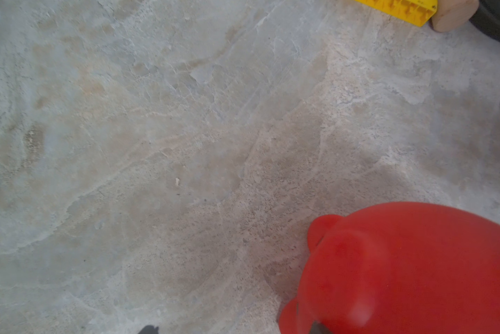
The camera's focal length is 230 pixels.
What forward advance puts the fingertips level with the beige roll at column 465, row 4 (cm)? 17.6 cm ahead.
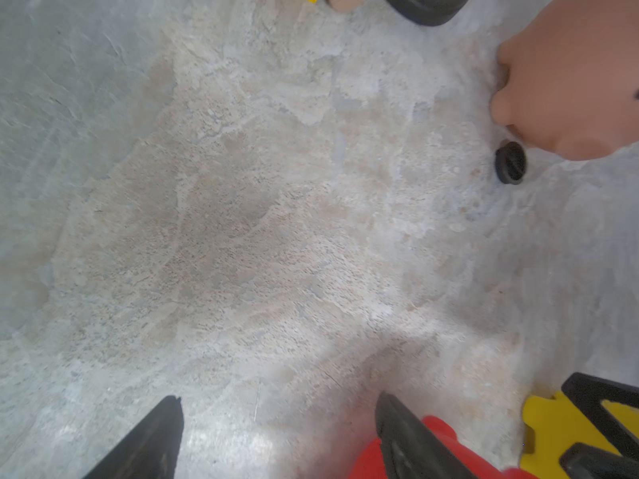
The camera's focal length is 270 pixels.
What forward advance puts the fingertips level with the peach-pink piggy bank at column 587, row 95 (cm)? 13.4 cm ahead.
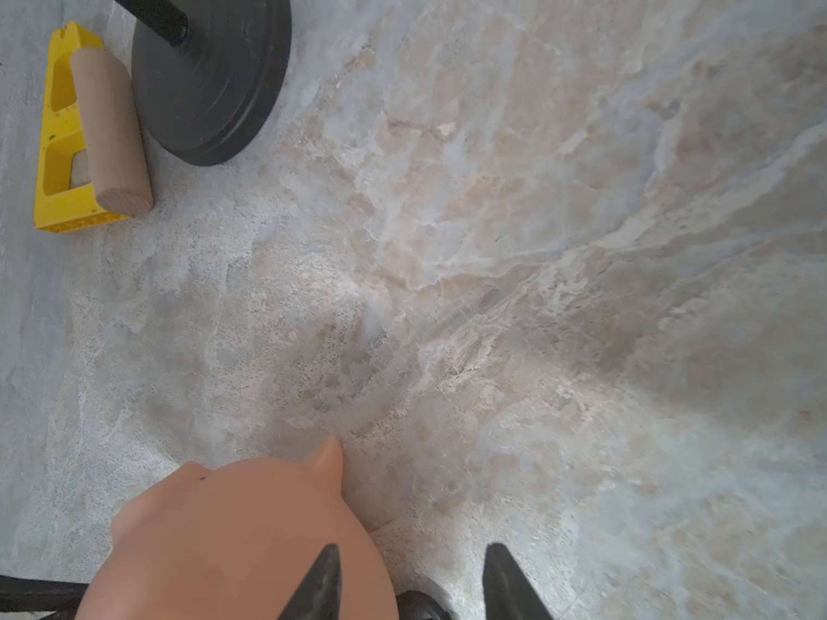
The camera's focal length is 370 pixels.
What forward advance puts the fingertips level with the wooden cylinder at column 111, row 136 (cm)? 20.2 cm ahead.
